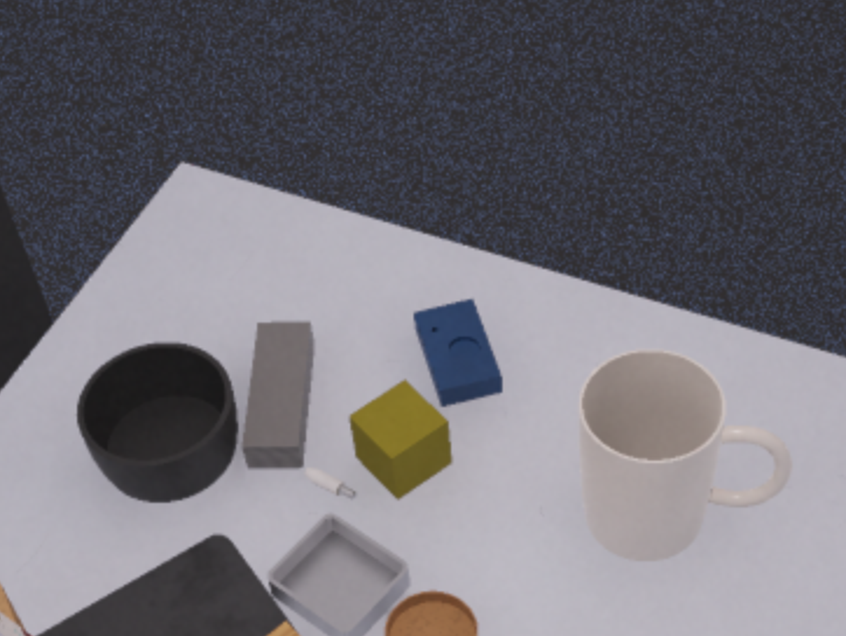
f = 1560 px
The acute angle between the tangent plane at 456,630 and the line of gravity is 89°.
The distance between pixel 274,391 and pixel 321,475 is 3 inches.
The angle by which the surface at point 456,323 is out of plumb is 89°.
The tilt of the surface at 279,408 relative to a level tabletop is 0°.
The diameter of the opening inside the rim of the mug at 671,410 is 3 inches.
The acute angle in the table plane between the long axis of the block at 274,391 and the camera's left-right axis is 88°.
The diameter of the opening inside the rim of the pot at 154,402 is 4 inches.
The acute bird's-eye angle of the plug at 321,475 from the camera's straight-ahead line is 52°.
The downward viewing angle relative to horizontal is 48°.
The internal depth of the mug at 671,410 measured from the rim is 4 inches.
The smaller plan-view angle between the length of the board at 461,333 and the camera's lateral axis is 76°.
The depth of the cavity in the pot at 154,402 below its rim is 2 inches.
